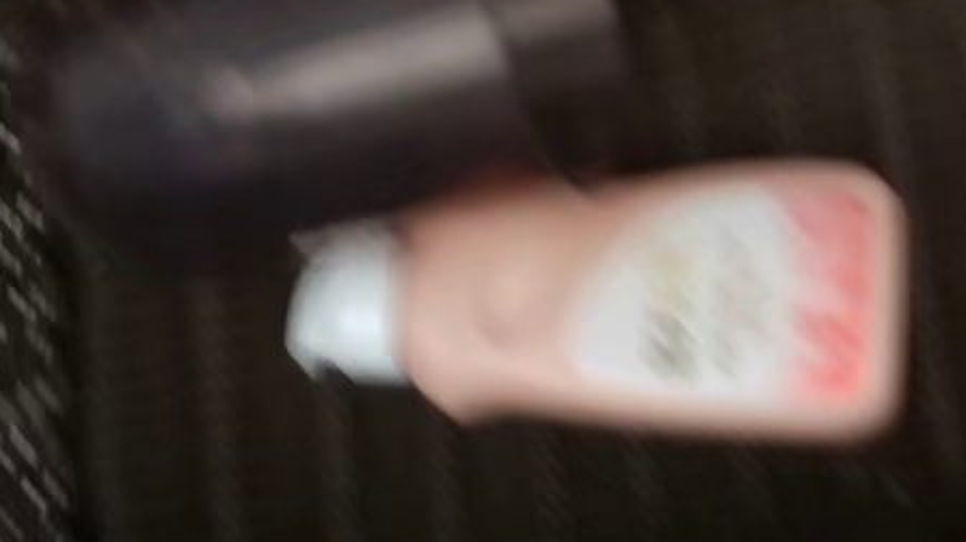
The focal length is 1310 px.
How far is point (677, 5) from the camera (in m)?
0.279
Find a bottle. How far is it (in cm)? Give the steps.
Location: (714, 301)
Opposite edges: (593, 422), (600, 189)
Apparent size = sqrt((600 - 593)**2 + (422 - 189)**2) = 233 px
Real size ~ 4.4 cm
Depth = focal length * real size / apparent size = 1310 * 4.4 / 233 = 24.7 cm
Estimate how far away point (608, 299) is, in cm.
24.0
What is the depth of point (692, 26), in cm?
27.9
